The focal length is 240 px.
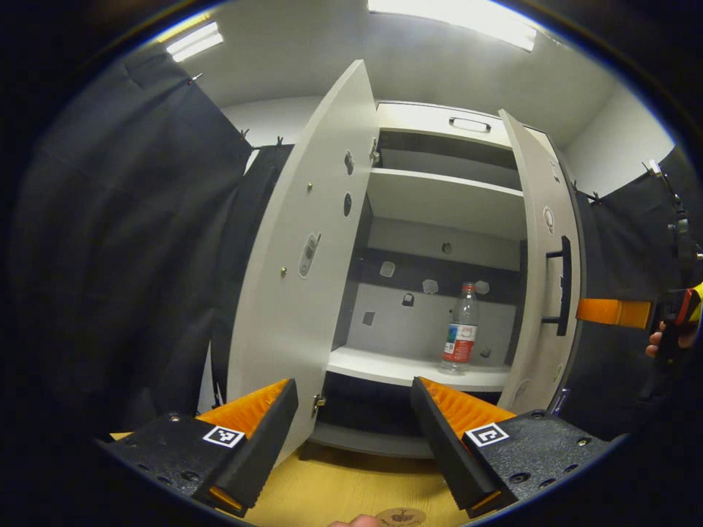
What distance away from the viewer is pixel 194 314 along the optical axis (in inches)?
34.71

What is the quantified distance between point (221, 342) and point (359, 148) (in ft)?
3.772

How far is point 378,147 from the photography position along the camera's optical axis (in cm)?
61.8

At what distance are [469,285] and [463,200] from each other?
0.780 feet

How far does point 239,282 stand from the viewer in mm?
1053

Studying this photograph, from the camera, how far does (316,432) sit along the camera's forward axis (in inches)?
16.81

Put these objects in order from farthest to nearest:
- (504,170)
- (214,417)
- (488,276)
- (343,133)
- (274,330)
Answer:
1. (488,276)
2. (504,170)
3. (343,133)
4. (274,330)
5. (214,417)

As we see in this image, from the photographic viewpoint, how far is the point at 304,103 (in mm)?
1823

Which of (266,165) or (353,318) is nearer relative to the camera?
(353,318)

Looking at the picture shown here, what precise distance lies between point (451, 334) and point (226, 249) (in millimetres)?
1092

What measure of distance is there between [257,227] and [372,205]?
68.3 centimetres

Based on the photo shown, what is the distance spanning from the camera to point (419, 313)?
2.219ft

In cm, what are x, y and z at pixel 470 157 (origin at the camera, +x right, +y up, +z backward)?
(33.8, 34.7, -54.2)

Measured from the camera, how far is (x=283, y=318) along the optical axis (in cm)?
23.7

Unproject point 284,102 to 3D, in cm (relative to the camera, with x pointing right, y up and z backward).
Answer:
(-72.0, 196.8, -186.3)

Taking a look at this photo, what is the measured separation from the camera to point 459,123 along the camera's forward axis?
1.606 feet

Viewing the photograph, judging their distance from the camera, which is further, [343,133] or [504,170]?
[504,170]

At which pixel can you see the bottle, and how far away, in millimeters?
[460,333], 446 millimeters
